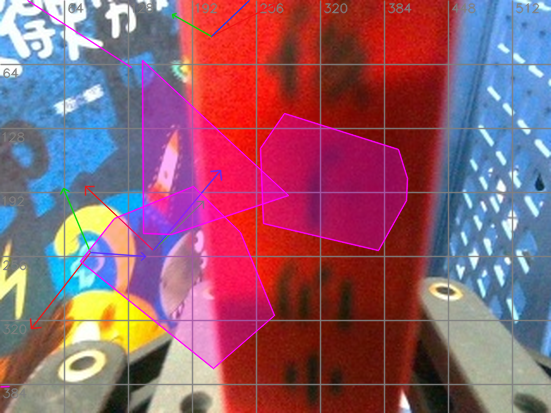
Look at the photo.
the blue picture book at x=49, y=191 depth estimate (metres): 0.115
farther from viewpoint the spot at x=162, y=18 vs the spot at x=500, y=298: spot at x=162, y=18
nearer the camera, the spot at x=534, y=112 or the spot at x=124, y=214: spot at x=534, y=112
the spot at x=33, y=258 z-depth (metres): 0.111
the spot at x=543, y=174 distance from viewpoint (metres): 0.115
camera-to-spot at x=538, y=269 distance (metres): 0.115
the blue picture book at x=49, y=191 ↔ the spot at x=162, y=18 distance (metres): 0.098
